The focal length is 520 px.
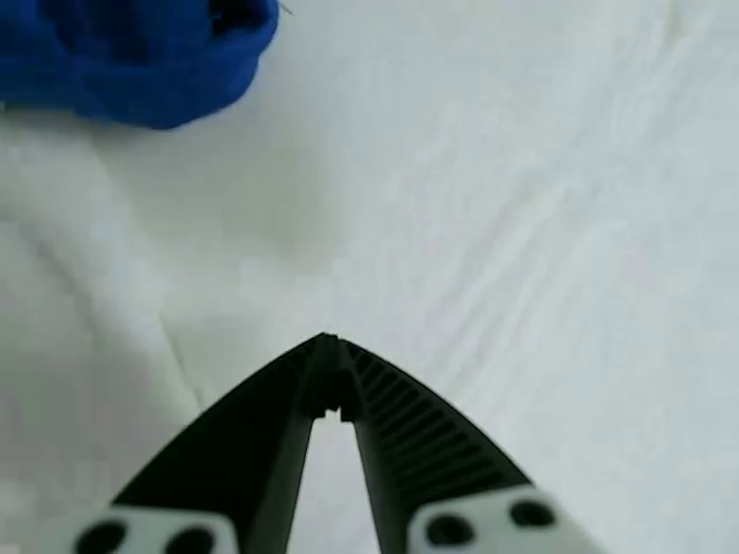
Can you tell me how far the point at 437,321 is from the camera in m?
0.154

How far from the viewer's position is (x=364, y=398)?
0.106 meters

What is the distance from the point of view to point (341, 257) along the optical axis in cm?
15.1

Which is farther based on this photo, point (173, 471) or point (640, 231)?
point (640, 231)

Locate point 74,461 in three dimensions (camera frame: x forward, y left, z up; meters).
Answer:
(0.164, 0.092, -0.057)

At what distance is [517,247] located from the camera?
0.149 metres

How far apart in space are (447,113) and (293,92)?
0.138 feet

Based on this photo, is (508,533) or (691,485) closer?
(508,533)

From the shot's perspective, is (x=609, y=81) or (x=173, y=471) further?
(x=609, y=81)

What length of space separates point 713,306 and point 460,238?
7.6 cm

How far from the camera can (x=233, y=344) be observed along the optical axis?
157mm

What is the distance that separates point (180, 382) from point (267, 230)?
54 mm

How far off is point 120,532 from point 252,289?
8.7 centimetres

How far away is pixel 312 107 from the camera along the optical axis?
5.63 inches

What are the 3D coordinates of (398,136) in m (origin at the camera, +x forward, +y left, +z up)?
(0.144, -0.008, 0.039)

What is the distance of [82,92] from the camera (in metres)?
0.125

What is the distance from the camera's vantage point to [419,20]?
13.7 cm
